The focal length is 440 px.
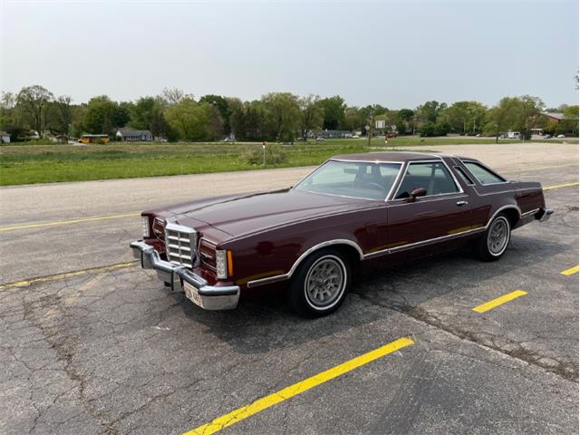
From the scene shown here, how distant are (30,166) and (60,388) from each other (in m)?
25.6

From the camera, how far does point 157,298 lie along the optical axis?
4.51 m

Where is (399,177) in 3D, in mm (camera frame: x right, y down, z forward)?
(1174, -434, 4758)

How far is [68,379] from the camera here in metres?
3.09

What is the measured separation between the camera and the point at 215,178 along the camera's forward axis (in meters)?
16.7

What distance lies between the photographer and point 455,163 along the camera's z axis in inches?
214

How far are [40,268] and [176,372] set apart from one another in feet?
11.0

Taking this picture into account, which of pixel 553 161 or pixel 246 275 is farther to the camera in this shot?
pixel 553 161

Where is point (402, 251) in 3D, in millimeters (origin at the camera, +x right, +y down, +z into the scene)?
(1152, 347, 4520)

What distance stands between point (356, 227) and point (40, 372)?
9.10 feet

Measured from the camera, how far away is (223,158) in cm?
3161

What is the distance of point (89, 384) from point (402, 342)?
2357 millimetres

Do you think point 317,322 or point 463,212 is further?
point 463,212

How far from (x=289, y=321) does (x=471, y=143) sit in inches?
2720

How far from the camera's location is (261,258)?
3.51m

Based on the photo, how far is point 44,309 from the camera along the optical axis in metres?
4.28

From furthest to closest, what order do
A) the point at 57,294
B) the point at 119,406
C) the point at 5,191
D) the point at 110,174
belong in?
the point at 110,174, the point at 5,191, the point at 57,294, the point at 119,406

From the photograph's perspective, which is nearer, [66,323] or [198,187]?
[66,323]

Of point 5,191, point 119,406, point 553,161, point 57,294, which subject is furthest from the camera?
point 553,161

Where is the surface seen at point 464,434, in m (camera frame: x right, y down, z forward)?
(0.99, 1.23, 2.51)

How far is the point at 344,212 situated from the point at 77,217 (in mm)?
6722

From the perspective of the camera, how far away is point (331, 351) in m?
3.43

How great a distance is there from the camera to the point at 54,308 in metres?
4.30
